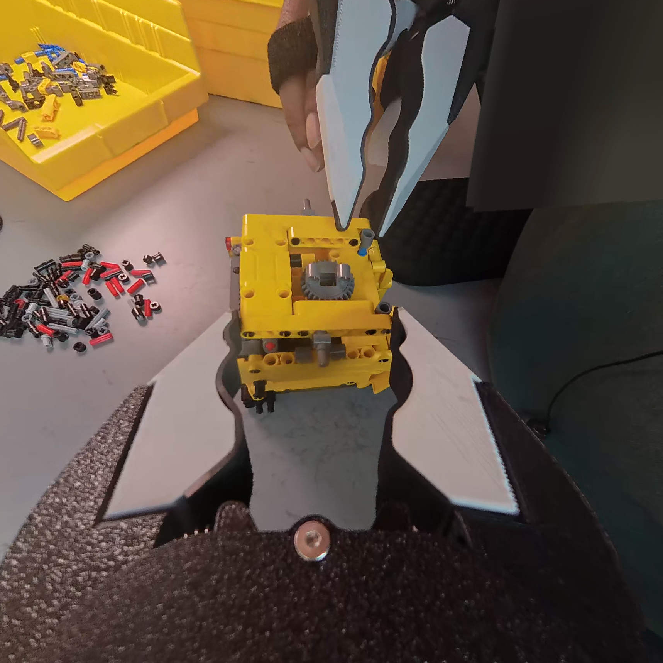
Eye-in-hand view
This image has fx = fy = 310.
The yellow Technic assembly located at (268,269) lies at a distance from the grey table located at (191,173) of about 27 cm.
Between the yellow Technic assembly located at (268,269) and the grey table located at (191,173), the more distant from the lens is the grey table.
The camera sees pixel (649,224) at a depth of 17 cm.
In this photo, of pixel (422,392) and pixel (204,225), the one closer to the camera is pixel (422,392).
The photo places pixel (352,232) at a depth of 18 cm.
